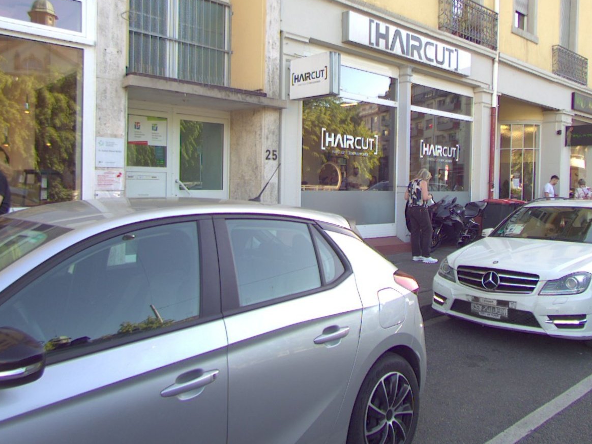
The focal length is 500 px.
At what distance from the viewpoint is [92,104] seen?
19.5 ft

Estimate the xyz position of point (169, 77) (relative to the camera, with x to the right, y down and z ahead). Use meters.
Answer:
(-1.62, -1.78, 6.30)

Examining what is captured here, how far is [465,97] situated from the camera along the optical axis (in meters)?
11.9

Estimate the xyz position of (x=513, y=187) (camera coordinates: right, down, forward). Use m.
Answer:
(6.63, -1.04, 15.50)

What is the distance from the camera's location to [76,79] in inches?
250

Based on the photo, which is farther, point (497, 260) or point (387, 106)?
point (387, 106)

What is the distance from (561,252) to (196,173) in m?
6.17

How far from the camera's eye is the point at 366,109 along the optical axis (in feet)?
53.2

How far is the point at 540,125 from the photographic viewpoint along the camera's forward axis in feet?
51.1

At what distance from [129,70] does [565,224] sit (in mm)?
6390

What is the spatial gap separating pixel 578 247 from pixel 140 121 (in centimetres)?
576

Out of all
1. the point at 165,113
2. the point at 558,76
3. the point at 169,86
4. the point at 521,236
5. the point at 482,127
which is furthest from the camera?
the point at 558,76

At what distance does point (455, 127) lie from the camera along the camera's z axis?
39.5 ft

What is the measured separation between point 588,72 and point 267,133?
13.1 metres

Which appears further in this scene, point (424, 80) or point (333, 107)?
point (333, 107)

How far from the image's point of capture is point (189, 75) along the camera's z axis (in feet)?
25.1

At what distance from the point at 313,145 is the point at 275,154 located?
7.72 metres

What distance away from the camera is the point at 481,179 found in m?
12.1

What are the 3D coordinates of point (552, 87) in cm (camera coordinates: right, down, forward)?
(729, -370, 1426)

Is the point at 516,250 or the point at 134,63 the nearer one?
the point at 516,250

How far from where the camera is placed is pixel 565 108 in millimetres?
14963

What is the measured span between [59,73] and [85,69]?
5.14 ft

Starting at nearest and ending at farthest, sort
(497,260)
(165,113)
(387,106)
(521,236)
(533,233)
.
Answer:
(497,260)
(521,236)
(533,233)
(165,113)
(387,106)
